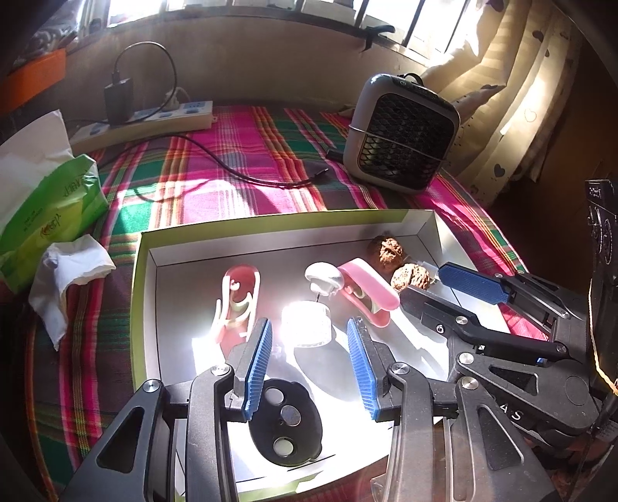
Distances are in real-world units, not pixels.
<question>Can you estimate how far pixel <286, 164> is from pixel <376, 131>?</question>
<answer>I'd say 10.5 centimetres.</answer>
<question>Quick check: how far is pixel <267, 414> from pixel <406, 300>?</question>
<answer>Roughly 10.2 centimetres in a straight line.</answer>
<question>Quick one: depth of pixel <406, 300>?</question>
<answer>13.7 centimetres from the camera.</answer>
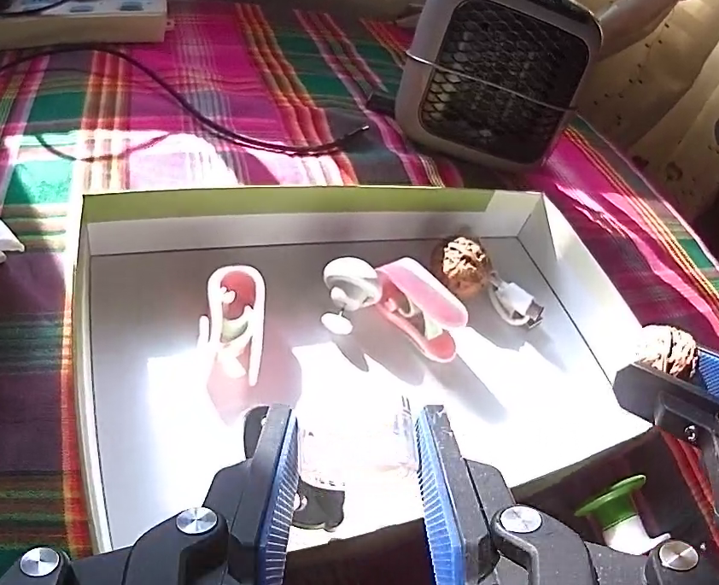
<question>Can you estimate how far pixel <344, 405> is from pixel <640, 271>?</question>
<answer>I'd say 25.4 centimetres.</answer>
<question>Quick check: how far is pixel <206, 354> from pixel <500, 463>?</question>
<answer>Roughly 12.4 centimetres in a straight line.</answer>
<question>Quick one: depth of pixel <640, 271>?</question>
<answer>33.6 centimetres from the camera.</answer>
